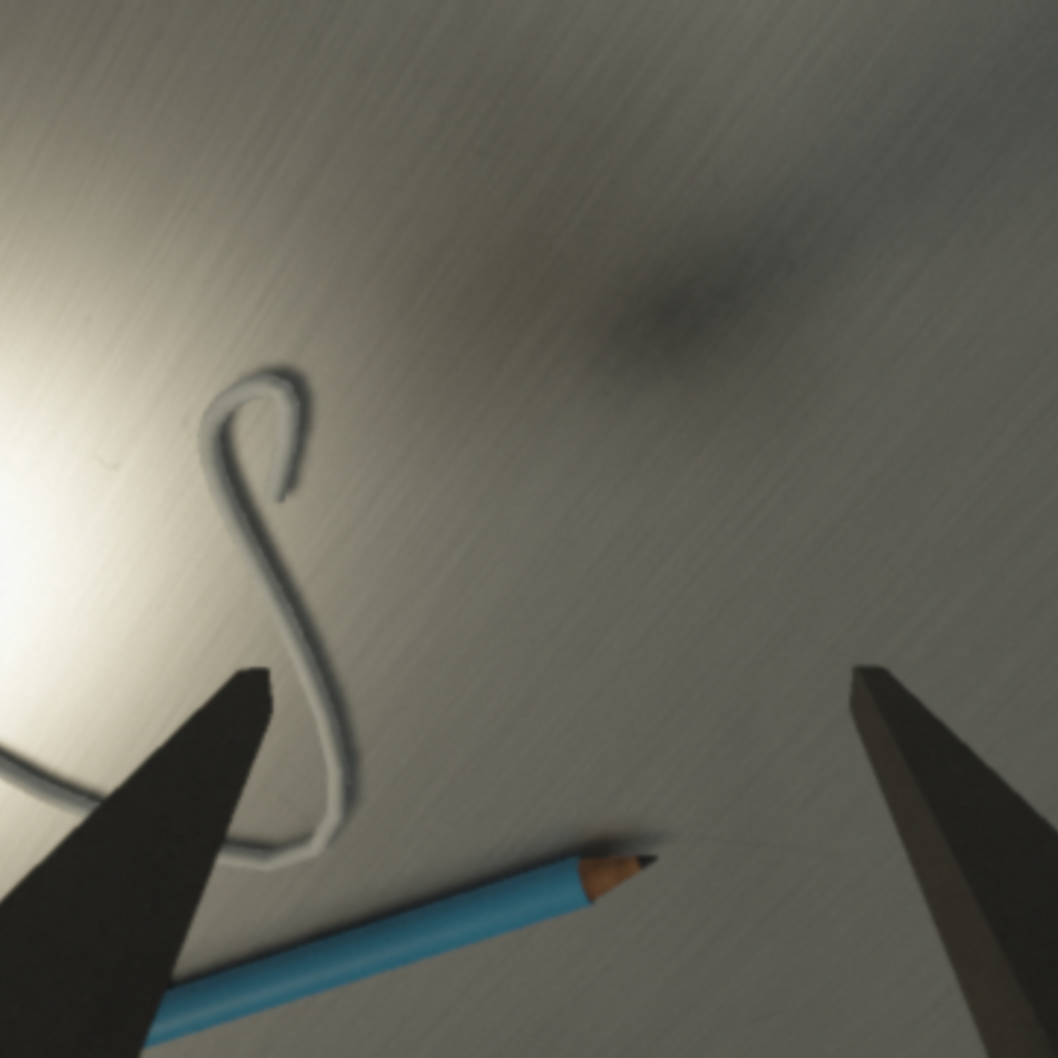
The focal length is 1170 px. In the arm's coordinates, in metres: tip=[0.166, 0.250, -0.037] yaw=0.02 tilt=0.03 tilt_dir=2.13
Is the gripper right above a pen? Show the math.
Pen: at (389, 944)
Where the gripper would land: (564, 522)
Offset right in the picture ≈ -0.034 m
Offset up in the picture ≈ -0.081 m
Picture right, in the arm's axes = (cos(yaw), sin(yaw)) = (cos(0.02), sin(0.02)) = (1.000, 0.020)
Picture up, in the arm's axes = (-sin(yaw), cos(yaw)) = (-0.020, 1.000)
Move = offset right × picture right + offset up × picture up = -0.034 × (1.000, 0.020) + (-0.081) × (-0.020, 1.000) = (-0.032, -0.082) m
Goal = tip + move = (0.166, 0.250) + (-0.032, -0.082) = (0.134, 0.168) m
Distance to move = √((-0.032)² + (-0.082)²) = 0.088 m
Lined up (within 0.02 m)? 0.088 ≥ 0.02, so no
